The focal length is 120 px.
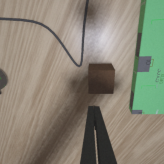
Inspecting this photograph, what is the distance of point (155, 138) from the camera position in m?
0.310

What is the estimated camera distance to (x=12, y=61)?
0.843 feet

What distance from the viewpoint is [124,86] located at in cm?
25.8

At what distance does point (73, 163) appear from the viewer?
1.237 feet

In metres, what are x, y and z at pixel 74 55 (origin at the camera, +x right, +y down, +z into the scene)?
(-0.014, -0.053, 0.241)

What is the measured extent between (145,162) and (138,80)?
28.5 cm

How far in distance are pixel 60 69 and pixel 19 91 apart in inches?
4.57

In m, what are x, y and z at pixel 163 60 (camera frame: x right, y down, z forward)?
(0.143, -0.039, 0.206)

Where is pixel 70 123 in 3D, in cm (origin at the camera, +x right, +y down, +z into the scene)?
(-3.0, 10.8, 31.3)

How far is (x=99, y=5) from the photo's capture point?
20.3 cm

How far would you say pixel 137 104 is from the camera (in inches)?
9.71

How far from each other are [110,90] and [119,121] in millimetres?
126

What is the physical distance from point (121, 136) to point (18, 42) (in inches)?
12.99

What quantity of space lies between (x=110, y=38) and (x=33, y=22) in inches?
5.65

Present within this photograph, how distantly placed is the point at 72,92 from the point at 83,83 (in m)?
0.035

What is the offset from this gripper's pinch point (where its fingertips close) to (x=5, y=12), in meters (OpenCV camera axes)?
(-0.155, -0.168, 0.036)

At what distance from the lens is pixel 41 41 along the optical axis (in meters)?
0.235

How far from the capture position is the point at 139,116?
287 mm

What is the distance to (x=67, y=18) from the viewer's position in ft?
0.705
